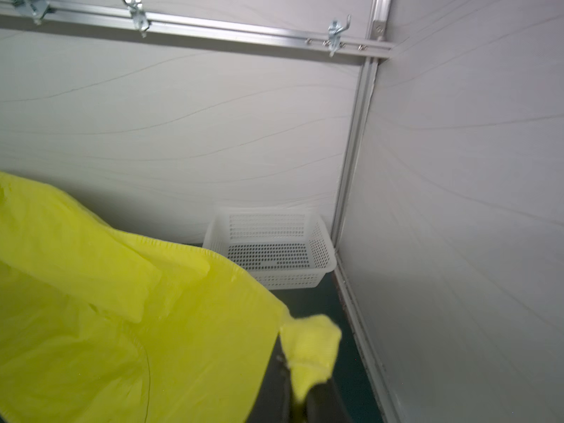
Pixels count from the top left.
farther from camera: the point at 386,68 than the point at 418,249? Yes
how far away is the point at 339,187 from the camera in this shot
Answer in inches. 29.3 inches
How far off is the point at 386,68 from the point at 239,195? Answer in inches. 20.1 inches
